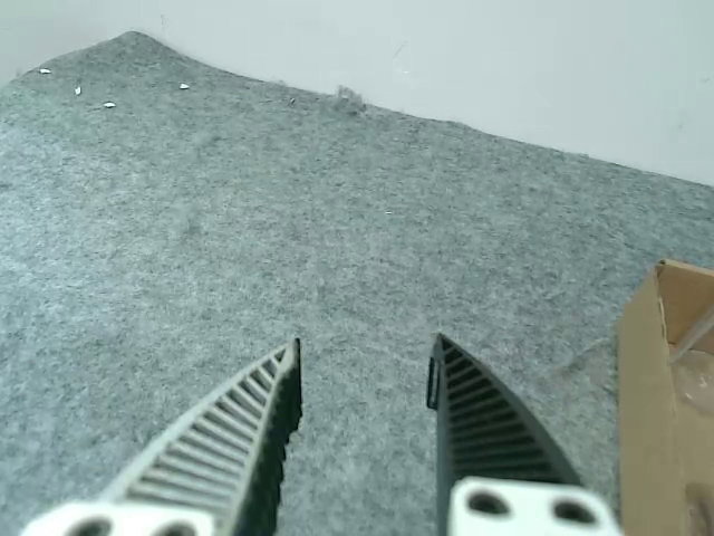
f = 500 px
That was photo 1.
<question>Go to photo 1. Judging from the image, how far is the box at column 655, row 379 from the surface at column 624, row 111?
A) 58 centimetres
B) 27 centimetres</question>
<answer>B)</answer>
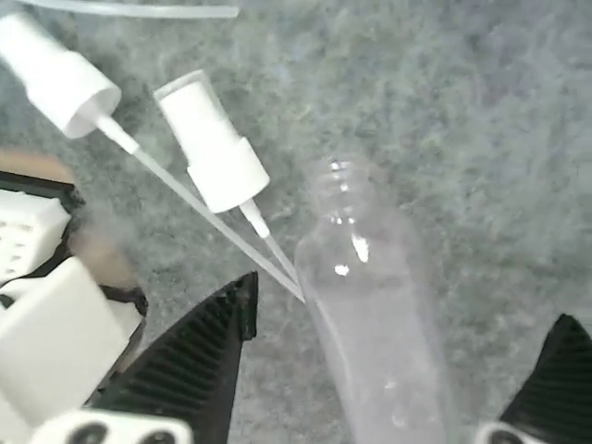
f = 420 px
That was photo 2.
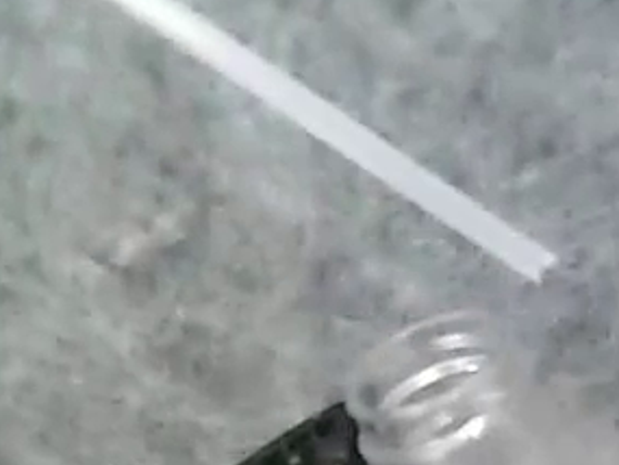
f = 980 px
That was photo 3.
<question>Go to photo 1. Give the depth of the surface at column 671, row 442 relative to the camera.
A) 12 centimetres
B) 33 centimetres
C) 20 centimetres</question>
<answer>C)</answer>
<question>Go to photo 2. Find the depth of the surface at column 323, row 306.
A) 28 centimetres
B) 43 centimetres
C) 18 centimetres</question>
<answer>C)</answer>
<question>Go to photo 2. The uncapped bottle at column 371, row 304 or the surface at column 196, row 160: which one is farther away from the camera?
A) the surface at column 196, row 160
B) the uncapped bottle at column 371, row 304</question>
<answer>B)</answer>
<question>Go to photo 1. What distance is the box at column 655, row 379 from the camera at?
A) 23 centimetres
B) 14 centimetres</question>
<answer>A)</answer>
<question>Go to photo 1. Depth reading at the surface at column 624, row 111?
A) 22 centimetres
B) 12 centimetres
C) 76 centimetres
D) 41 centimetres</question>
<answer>D)</answer>
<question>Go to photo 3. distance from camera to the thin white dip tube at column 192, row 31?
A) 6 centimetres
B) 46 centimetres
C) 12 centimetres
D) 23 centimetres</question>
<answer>C)</answer>
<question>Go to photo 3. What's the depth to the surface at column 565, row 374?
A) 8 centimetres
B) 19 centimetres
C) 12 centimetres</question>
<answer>C)</answer>
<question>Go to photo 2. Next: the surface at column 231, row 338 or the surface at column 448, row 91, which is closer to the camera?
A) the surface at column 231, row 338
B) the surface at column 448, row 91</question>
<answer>A)</answer>
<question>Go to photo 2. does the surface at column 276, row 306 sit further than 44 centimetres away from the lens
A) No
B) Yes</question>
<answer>A)</answer>
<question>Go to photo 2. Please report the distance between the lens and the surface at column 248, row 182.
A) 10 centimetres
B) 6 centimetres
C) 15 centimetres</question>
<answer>C)</answer>
